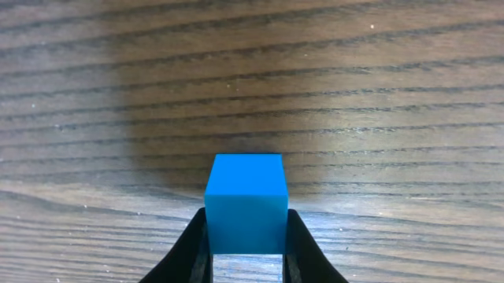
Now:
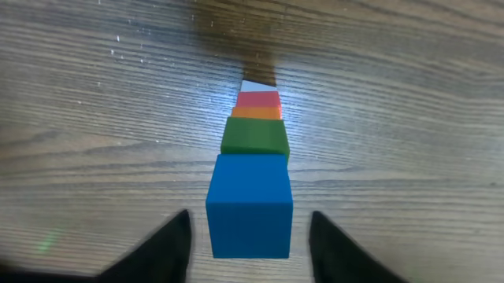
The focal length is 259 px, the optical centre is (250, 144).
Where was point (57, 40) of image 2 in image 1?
out of view
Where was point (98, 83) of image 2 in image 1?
out of view
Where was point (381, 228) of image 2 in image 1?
out of view
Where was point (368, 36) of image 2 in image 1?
out of view
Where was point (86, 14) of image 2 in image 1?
out of view
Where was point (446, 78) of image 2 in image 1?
out of view
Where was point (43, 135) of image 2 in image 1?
out of view
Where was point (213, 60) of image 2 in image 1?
out of view
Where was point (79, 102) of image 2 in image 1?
out of view
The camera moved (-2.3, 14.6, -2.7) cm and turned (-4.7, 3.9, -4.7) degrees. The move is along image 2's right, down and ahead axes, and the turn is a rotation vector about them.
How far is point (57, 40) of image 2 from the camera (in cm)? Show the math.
Same point in image 1: out of view, so can't triangulate
Depth by eye ≈ 17.6 cm
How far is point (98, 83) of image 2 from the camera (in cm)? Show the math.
Same point in image 1: out of view, so can't triangulate
Depth by eye ≈ 19.1 cm
